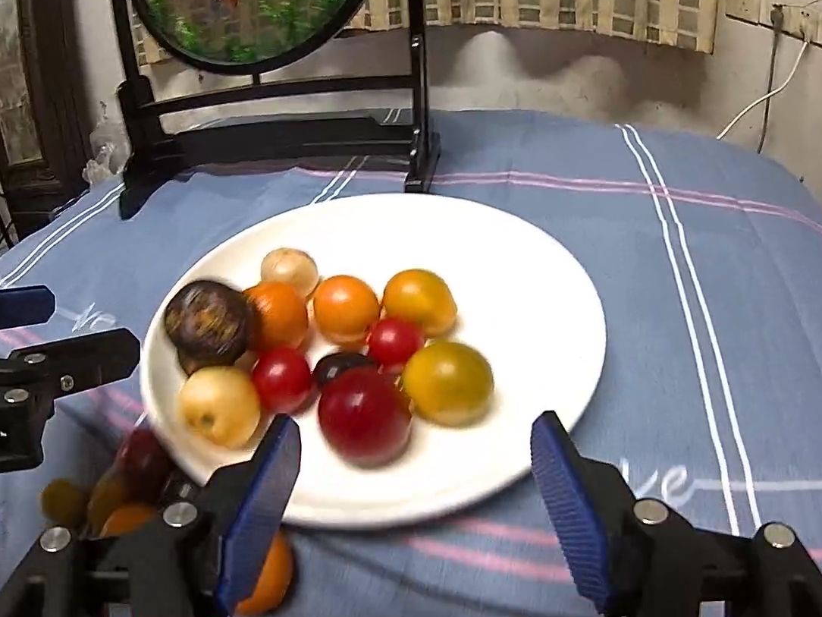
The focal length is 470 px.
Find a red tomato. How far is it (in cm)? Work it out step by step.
Position in the image: (282, 381)
Edge pixels: (270, 350), (296, 410)
Apparent size = sqrt((296 - 270)**2 + (410 - 350)**2) = 65 px
Physical size ~ 3.1 cm
Distance = focal length * physical size / apparent size = 470 * 3.1 / 65 = 22.4 cm
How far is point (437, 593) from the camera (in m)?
0.155
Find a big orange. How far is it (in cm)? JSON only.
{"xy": [282, 322], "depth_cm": 23.4}
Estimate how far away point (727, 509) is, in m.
0.158
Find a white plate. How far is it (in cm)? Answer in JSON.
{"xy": [531, 312], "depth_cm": 26.7}
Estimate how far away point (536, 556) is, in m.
0.162
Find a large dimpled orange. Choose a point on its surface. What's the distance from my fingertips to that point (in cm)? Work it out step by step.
Where the fingertips would meet: at (421, 430), depth ~ 12.9 cm
Large dimpled orange: at (346, 305), depth ~ 24.7 cm
Forward = object depth - fingertip depth = 24.7 - 12.9 = 11.8 cm
Right of the fingertips ~ -3.9 cm
Down from the fingertips ~ -3.5 cm
Total distance = sqrt(forward**2 + right**2 + down**2) = sqrt(11.8**2 + (-3.9)**2 + (-3.5)**2) = 12.9 cm
